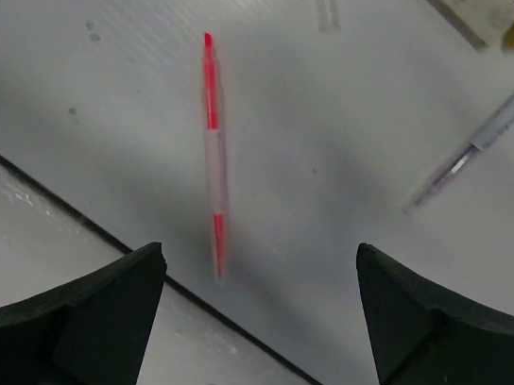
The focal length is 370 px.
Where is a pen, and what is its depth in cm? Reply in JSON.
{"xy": [214, 135], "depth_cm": 19.8}
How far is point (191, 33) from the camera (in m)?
0.18
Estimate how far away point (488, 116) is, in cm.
20.5
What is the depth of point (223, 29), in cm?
17.7
